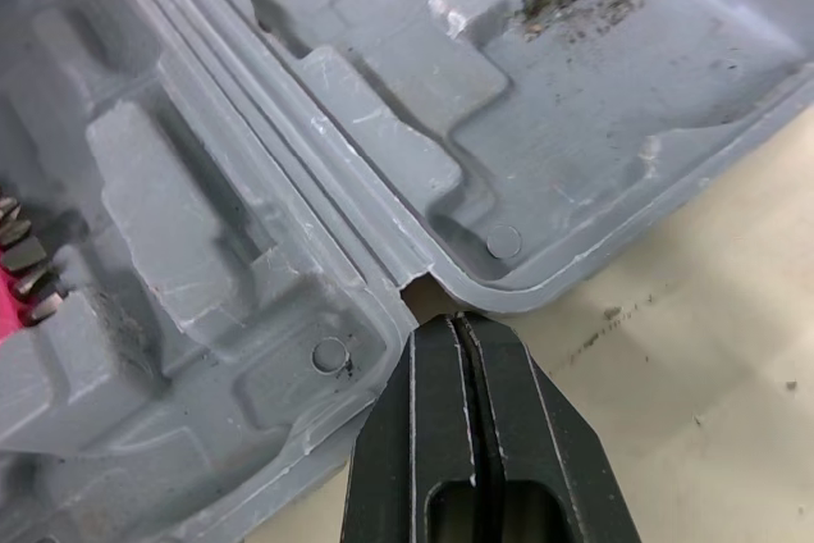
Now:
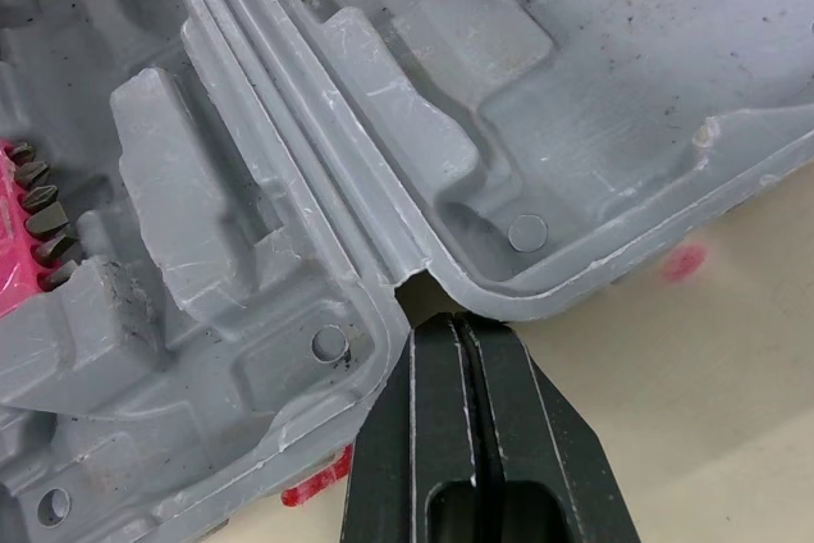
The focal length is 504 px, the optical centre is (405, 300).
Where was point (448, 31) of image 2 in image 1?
[415, 69]
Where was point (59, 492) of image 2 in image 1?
[47, 541]
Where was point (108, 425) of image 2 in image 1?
[100, 460]
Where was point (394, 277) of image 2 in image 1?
[398, 280]
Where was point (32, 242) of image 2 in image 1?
[8, 279]
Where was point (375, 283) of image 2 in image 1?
[381, 287]
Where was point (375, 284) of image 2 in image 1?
[381, 288]
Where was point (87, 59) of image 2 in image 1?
[46, 96]
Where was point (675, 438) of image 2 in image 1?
[648, 408]
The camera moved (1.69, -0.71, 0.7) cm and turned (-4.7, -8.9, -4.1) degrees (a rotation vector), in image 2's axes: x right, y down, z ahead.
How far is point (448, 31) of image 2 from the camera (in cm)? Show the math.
Match in image 1: (415, 69)
Lens distortion: small
Corrected for the turn = (415, 69) rotated by (4.7, 8.9, 4.1) degrees = (516, 16)
Disparity in x = 516 − 448 = 68 px
Pixels from centre = 516 − 405 = 111 px
Depth = (focal length × move right − pixels from centre × move ahead) ÷ disparity = (504 × 1.69 − 111 × 0.7) ÷ 68 = (851.76 − 77.7) ÷ 68 = 774.06 ÷ 68 = 11.4 cm
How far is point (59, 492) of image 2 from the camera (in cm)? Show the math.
Match in image 1: (47, 541)
Lens distortion: small
Corrected for the turn = (47, 541) rotated by (4.7, 8.9, 4.1) degrees = (150, 453)
Disparity in x = 150 − 59 = 91 px
Pixels from centre = 150 − 405 = -255 px
Depth = (focal length × move right − pixels from centre × move ahead) ÷ disparity = (504 × 1.69 − (-255) × 0.7) ÷ 91 = (851.76 − (-178.5)) ÷ 91 = 1030.26 ÷ 91 = 11.3 cm
